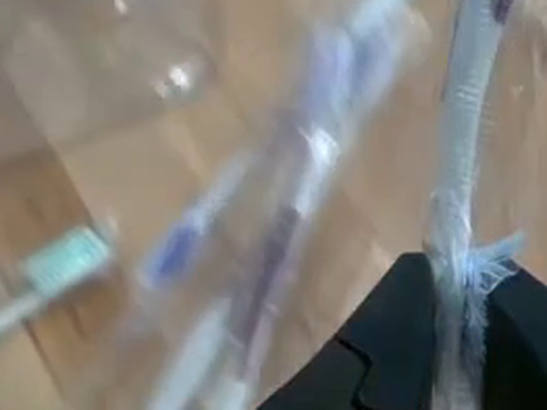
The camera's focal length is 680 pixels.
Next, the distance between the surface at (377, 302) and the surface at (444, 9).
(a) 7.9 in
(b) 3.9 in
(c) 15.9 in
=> a
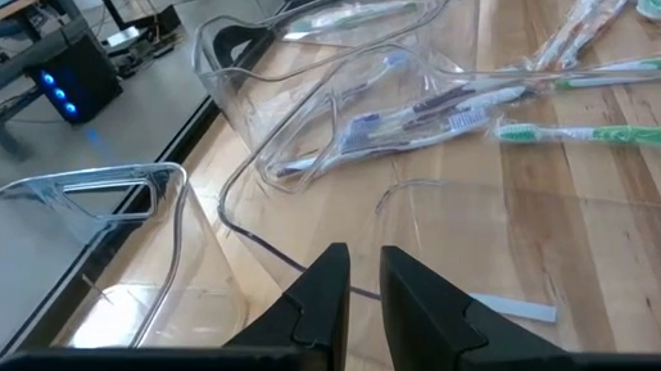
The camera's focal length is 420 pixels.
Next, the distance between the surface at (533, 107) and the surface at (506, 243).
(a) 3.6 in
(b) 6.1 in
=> b
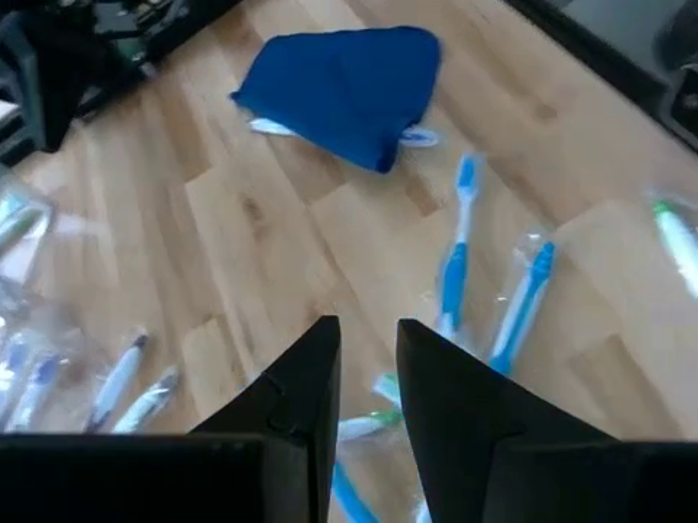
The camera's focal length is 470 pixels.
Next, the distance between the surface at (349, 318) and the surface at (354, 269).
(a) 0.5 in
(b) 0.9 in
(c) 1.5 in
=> c
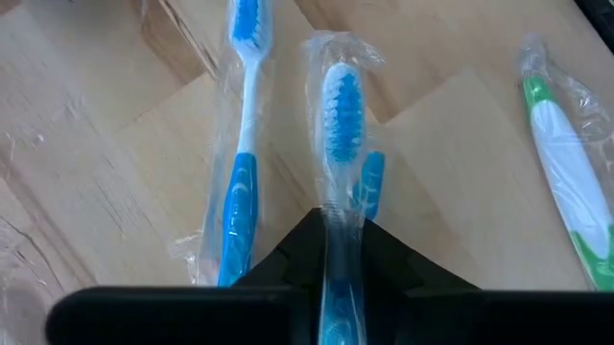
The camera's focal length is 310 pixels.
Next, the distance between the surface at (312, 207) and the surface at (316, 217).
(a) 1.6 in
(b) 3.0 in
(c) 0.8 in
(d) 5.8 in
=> c
